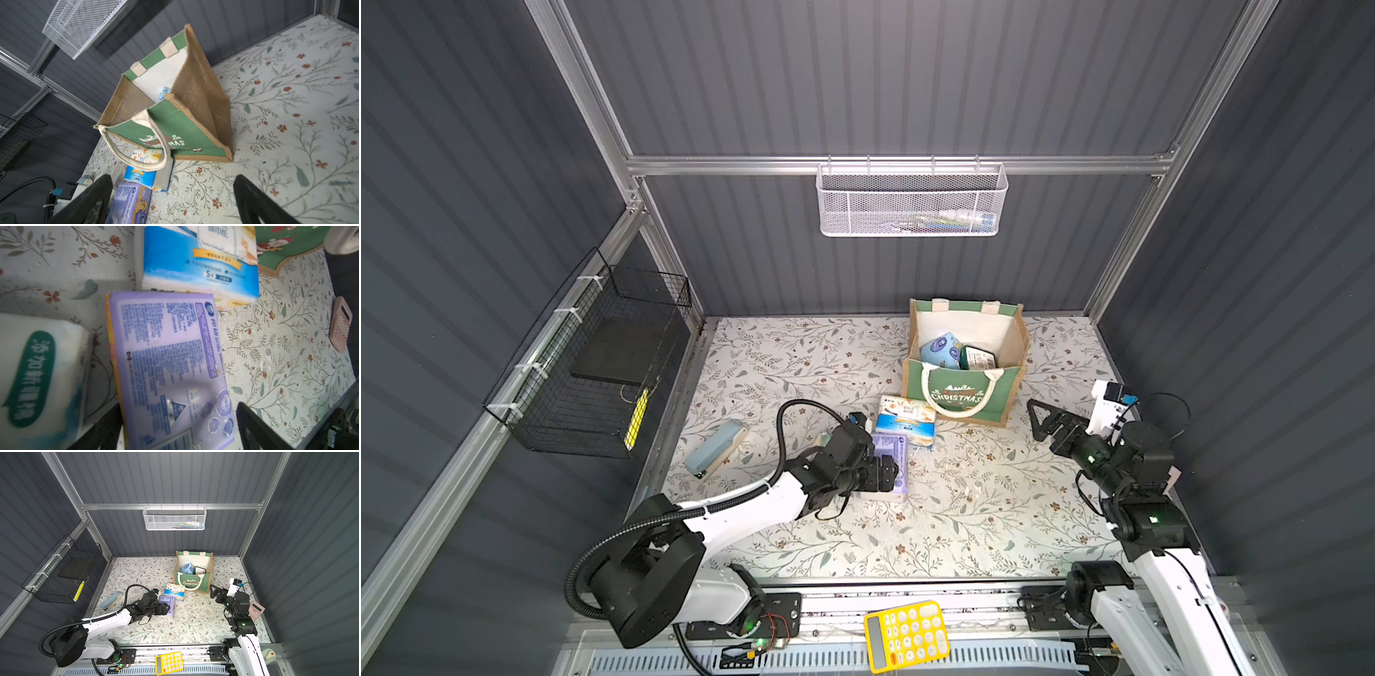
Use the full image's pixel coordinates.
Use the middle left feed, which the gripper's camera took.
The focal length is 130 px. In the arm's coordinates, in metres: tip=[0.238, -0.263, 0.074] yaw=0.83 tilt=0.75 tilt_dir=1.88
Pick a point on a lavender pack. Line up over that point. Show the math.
Lavender pack: pixel (166, 350)
Going straight down, the gripper lands at: (179, 408)
Gap right in the image ≈ -0.011 m
Gap up in the image ≈ 0.040 m
Image right, in the arm's axes = (cos(yaw), sin(yaw)) = (cos(0.83), sin(0.83)) = (0.675, 0.738)
Image up, in the arm's axes = (-sin(yaw), cos(yaw)) = (-0.738, 0.675)
Move = gap right * image right + gap up * image up = -0.011 * (0.675, 0.738) + 0.040 * (-0.738, 0.675) = (-0.037, 0.019) m
Goal = tip + move = (0.238, -0.263) + (-0.037, 0.019) = (0.201, -0.244) m
Length of the move = sqrt((-0.037)^2 + 0.019^2) = 0.042 m
Lined up already (within 0.02 m)? 0.042 >= 0.02, so no
